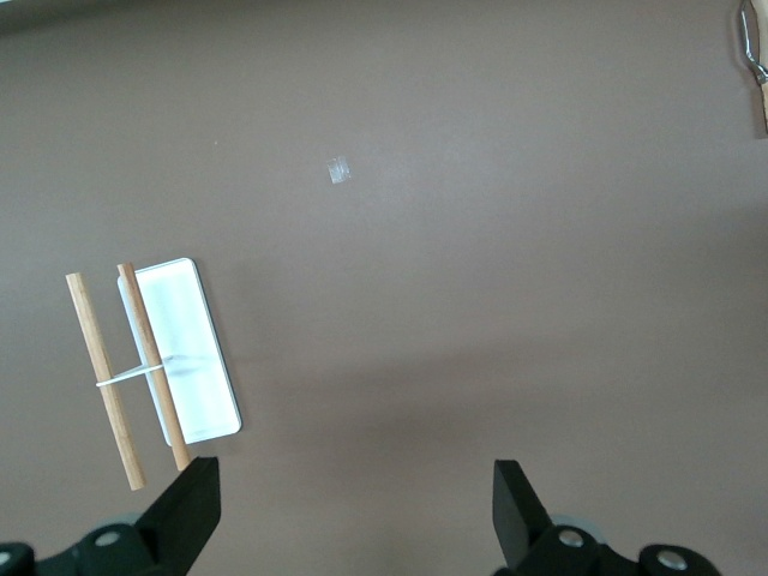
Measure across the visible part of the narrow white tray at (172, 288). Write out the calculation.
Actual span ≈ 24.2 cm
Edge pixels: (163, 262), (215, 437)
Apparent span = √((215 − 163)² + (437 − 262)²) = 183 px
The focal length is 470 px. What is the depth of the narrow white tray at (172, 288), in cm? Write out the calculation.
Distance = focal length × actual span ÷ apparent span = 470 × 24.2 ÷ 183 = 62.2 cm
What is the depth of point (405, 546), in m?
0.621
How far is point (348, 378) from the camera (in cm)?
60.6
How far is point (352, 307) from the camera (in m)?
0.598
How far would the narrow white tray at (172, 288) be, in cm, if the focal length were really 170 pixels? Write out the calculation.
Distance = focal length × actual span ÷ apparent span = 170 × 24.2 ÷ 183 = 22.5 cm
